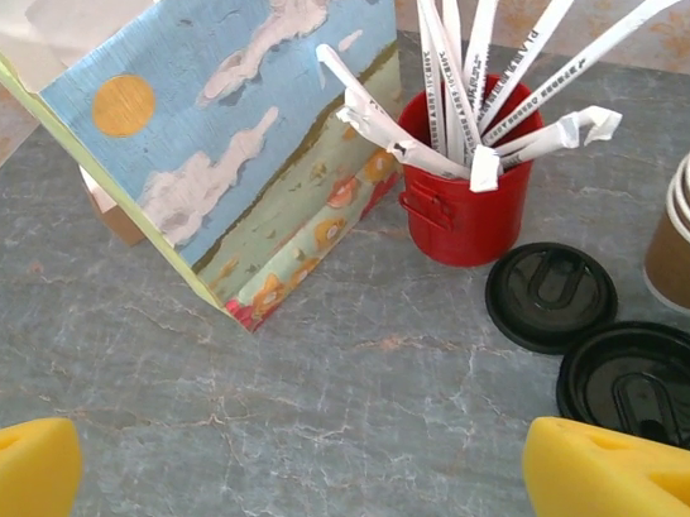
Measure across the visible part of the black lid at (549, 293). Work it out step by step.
Real size ~ 8.4 cm
Endpoints: (498, 326), (597, 263)
Size in pixels = sqrt((597 - 498)**2 + (326 - 263)**2) = 117 px
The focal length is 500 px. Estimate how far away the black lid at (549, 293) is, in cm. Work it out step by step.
Depth = focal length * real size / size in pixels = 500 * 8.4 / 117 = 35.9 cm
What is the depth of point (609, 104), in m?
0.447
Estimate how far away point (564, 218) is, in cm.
40.2
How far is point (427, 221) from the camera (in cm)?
36.1
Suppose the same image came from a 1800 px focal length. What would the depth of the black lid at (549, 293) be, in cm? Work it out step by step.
Depth = focal length * real size / size in pixels = 1800 * 8.4 / 117 = 129.2 cm
